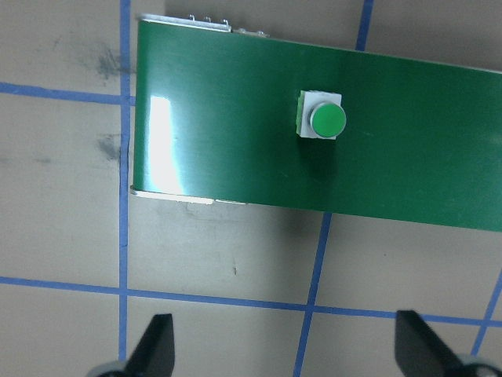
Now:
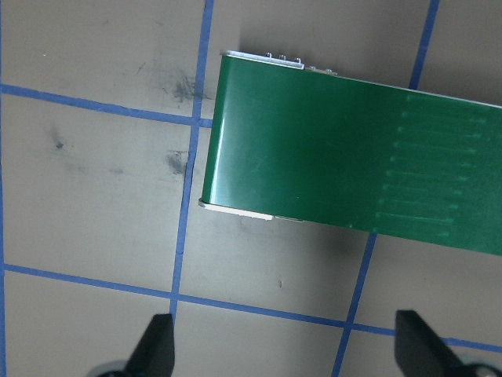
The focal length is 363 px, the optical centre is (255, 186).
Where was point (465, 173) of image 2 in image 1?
[417, 140]
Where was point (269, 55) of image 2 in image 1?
[191, 17]
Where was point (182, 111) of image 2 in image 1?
[109, 89]
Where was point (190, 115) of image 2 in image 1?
[118, 93]
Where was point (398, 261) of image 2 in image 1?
[357, 239]
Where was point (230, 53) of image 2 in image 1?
[145, 16]
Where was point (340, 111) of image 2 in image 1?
[276, 79]
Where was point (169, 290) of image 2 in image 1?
[117, 285]
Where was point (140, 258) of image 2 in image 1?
[80, 254]
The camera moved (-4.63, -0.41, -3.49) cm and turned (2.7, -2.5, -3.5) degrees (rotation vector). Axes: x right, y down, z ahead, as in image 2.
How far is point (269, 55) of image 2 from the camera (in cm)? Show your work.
In image 1: (191, 17)
Lens distortion: small
With the camera's turn undone = (191, 17) rotated by (-2.7, 2.5, 3.5) degrees = (218, 35)
Disparity in x = 218 - 269 = -51 px
Pixels from centre = 218 - 255 = -37 px
Depth = (focal length * move right - pixels from centre * move ahead) / disparity = (363 * (-4.63) - (-37) * (-3.49)) / (-51) = (-1680.69 - 129.13) / (-51) = -1809.82 / (-51) = 35.5 cm
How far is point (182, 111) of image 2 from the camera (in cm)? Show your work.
In image 1: (109, 89)
Lens distortion: small
With the camera's turn undone = (109, 89) rotated by (-2.7, 2.5, 3.5) degrees = (134, 101)
Disparity in x = 134 - 182 = -48 px
Pixels from centre = 134 - 255 = -121 px
Depth = (focal length * move right - pixels from centre * move ahead) / disparity = (363 * (-4.63) - (-121) * (-3.49)) / (-48) = (-1680.69 - 422.29) / (-48) = -2102.98 / (-48) = 43.8 cm
